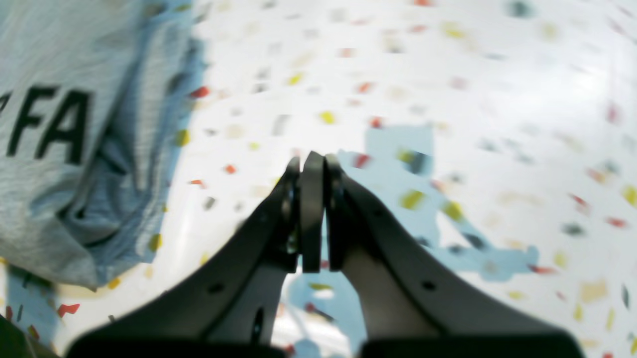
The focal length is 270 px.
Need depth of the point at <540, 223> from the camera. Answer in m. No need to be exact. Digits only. 0.17
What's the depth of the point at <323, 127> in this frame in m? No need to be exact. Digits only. 0.19
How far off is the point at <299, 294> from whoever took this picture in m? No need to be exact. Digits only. 0.17
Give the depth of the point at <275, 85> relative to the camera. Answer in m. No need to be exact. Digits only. 0.20
